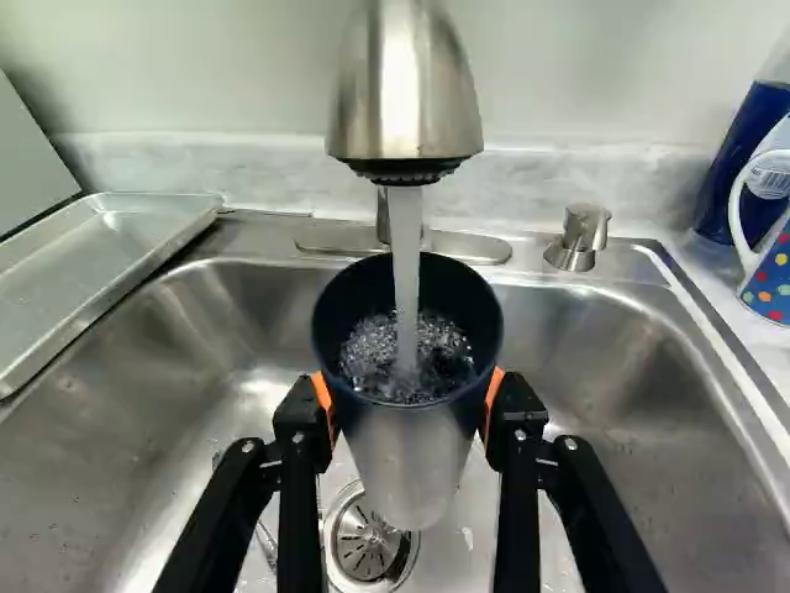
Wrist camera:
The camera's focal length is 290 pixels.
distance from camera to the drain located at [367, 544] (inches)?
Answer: 12.9
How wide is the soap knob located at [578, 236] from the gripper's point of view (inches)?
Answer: 1.8
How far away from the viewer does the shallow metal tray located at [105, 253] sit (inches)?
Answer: 14.1
